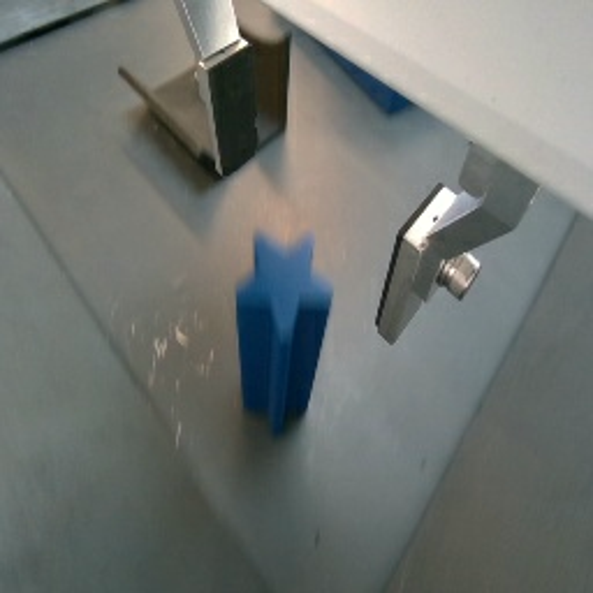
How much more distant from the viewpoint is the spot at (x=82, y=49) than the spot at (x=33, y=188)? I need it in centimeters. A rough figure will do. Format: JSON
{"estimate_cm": 9}
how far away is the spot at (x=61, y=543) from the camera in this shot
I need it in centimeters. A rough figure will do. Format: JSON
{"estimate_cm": 15}
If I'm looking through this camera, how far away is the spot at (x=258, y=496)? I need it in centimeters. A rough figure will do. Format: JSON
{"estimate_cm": 22}
